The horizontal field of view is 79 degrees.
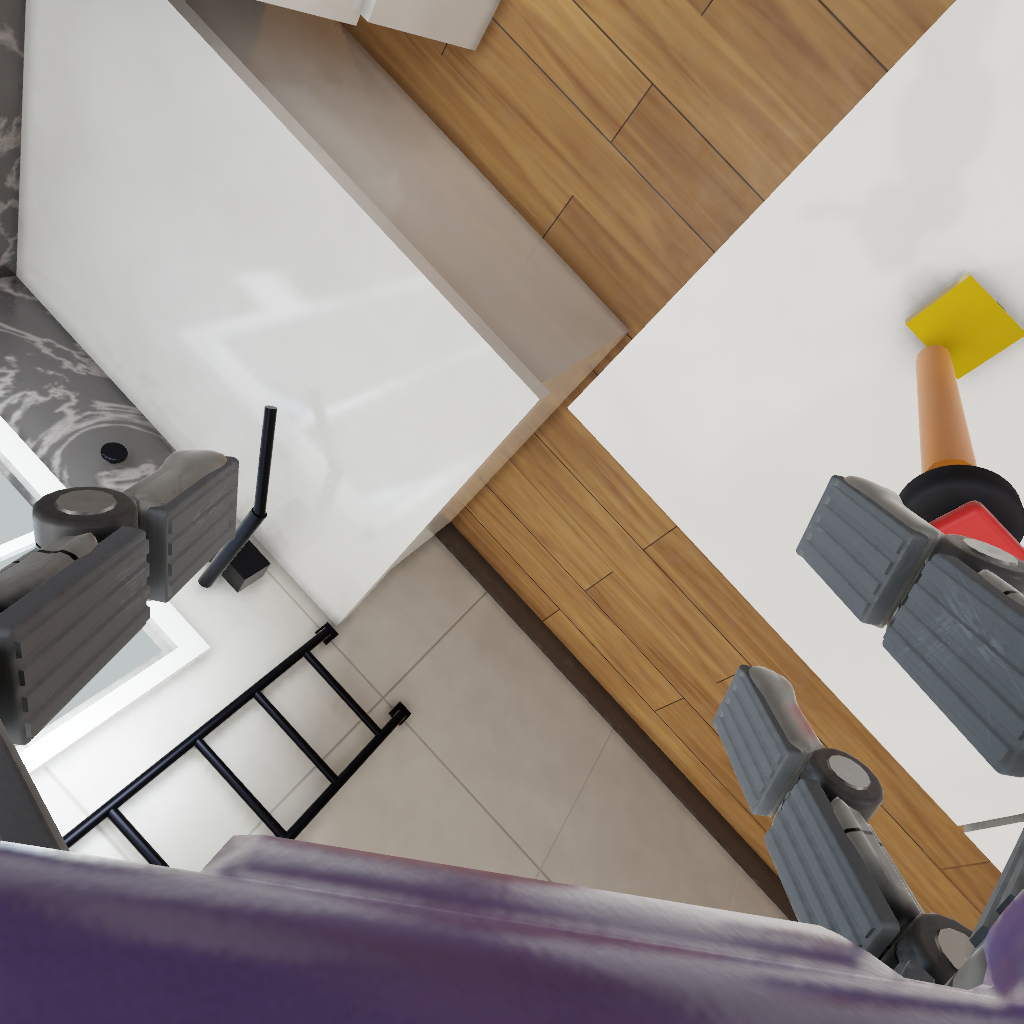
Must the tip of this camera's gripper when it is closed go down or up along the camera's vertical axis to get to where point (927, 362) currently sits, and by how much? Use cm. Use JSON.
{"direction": "up", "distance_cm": 11.5}

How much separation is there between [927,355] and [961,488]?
259 mm

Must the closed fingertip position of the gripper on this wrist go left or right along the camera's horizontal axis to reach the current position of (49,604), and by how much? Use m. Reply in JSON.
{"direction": "left", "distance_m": 0.063}

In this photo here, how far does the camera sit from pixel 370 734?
1.523 metres

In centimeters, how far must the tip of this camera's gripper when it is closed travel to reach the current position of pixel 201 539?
6.7

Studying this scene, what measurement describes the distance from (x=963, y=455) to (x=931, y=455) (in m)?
0.013

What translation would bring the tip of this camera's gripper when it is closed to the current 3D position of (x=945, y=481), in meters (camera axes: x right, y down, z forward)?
(0.173, -0.022, 0.098)

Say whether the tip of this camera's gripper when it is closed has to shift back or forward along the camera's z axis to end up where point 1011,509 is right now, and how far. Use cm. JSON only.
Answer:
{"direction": "forward", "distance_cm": 9.1}

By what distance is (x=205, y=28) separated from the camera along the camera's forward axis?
3.497ft

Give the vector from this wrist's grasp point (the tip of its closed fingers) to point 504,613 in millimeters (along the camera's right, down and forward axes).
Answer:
(-24, 317, 1836)

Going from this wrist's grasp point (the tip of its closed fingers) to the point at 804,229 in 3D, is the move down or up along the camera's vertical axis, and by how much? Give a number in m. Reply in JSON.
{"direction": "up", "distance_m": 0.244}

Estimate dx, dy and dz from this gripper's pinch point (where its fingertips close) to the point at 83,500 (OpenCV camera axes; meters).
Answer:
(-0.073, -0.012, -0.042)

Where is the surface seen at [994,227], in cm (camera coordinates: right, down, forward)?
(35.4, -20.9, 45.1)

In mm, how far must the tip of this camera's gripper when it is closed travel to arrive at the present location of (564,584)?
1795

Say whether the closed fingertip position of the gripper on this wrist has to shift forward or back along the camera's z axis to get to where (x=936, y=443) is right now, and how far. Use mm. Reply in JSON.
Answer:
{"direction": "forward", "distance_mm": 158}

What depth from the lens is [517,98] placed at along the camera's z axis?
1370 millimetres

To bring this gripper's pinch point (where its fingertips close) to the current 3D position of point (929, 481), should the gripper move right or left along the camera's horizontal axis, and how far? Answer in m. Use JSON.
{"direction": "right", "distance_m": 0.170}

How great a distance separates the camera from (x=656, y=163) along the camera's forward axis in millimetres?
1291

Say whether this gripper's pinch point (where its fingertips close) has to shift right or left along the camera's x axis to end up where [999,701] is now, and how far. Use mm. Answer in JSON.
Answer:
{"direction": "right", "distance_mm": 69}
